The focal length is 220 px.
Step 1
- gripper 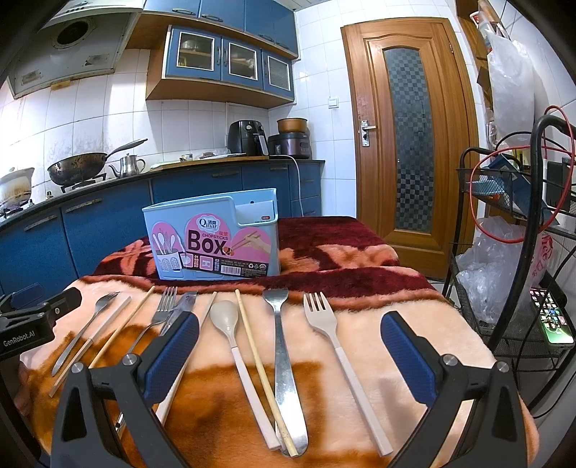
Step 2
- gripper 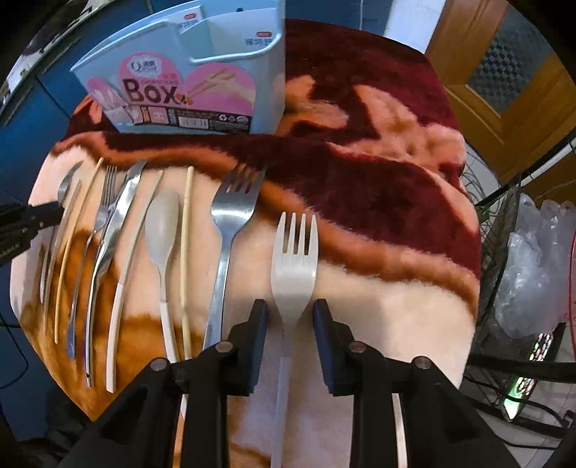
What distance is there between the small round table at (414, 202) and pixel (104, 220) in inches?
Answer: 9.5in
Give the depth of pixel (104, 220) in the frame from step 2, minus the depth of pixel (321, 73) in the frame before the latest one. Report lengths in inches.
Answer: -45.3in
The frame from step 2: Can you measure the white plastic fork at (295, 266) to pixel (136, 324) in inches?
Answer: 4.5in
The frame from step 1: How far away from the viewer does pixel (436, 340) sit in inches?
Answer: 5.7in
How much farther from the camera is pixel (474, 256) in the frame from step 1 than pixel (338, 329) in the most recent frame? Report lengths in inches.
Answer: 8.4in
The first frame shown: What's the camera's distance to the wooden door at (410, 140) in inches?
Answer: 43.1in
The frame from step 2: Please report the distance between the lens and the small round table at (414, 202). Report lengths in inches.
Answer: 5.3in
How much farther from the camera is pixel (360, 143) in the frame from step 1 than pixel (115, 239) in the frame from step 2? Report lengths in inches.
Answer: 44.7in
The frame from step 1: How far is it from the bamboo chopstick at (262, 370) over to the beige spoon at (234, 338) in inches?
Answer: 1.7in
